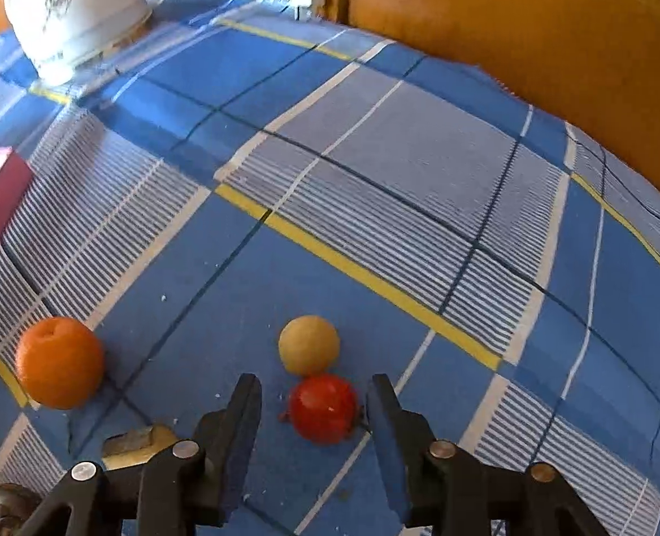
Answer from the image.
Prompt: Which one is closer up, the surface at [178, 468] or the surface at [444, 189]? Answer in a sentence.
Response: Between the surface at [444, 189] and the surface at [178, 468], the nearer to the camera turns out to be the surface at [178, 468].

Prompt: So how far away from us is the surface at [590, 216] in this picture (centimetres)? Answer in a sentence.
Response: Along the camera's viewing axis, the surface at [590, 216] is 18.2 cm out.

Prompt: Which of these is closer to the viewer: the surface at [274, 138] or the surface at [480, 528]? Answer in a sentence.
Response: Out of the surface at [274, 138] and the surface at [480, 528], closest to the camera is the surface at [480, 528].

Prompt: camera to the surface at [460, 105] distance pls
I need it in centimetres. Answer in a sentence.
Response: From the lens, the surface at [460, 105] is about 21.7 cm away.

